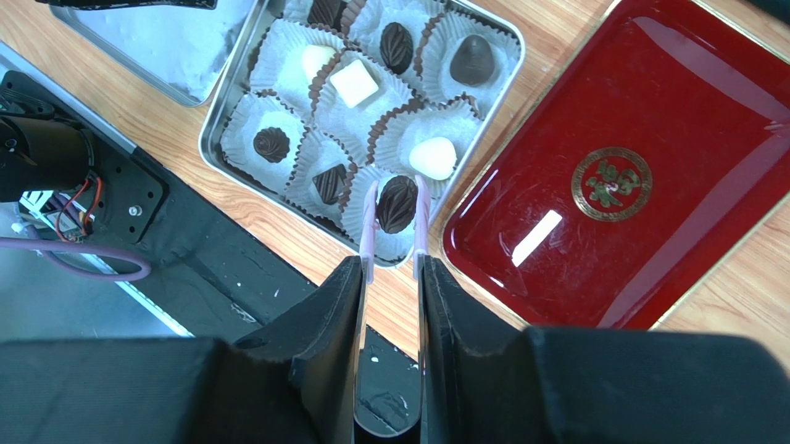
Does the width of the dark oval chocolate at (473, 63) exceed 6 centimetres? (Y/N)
N
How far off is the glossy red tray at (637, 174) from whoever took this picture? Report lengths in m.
0.290 metres
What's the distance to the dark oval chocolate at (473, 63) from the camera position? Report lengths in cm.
28.4 centimetres
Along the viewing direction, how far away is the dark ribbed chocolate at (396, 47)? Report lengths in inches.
11.6 inches
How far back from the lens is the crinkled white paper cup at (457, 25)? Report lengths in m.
0.283 metres
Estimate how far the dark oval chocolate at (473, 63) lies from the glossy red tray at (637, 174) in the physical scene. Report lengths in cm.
14.6 centimetres
